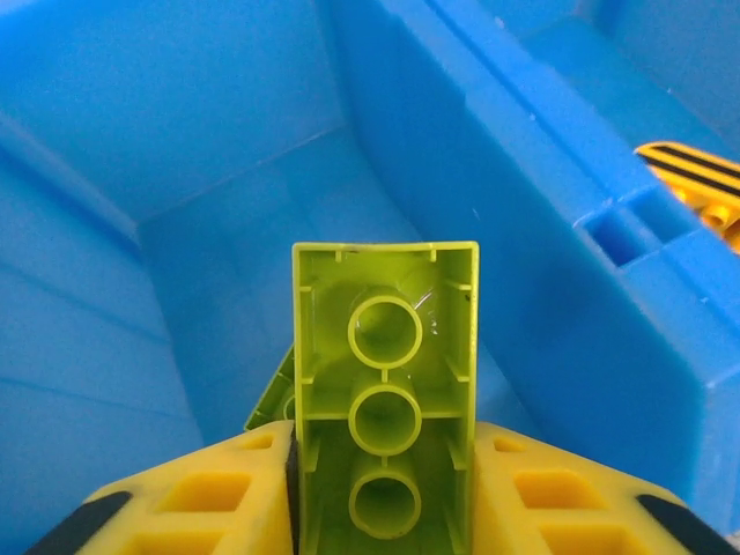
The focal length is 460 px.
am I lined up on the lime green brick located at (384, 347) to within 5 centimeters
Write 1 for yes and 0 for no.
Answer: 1
